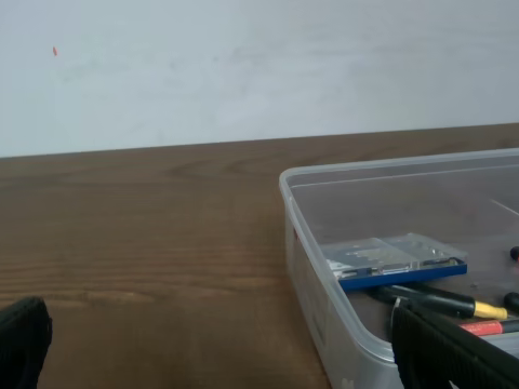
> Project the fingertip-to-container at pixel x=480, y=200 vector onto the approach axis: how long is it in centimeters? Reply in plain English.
Around 24cm forward.
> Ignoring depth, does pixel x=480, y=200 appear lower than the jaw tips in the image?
No.
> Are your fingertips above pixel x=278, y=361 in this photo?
Yes.
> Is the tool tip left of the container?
yes
